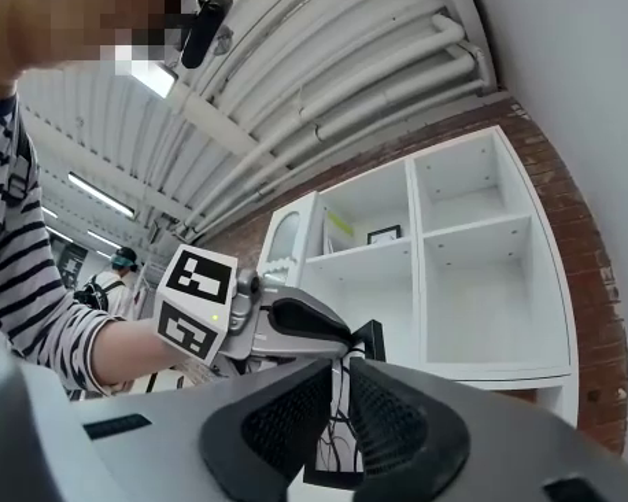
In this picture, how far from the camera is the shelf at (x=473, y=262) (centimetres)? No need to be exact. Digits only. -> 52
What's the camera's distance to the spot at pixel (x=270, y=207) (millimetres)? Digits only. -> 1945
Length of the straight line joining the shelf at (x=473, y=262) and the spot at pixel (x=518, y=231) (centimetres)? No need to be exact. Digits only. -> 19
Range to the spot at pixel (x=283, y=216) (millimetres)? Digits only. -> 978
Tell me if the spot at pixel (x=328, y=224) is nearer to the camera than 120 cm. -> yep
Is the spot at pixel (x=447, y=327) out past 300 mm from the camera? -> yep
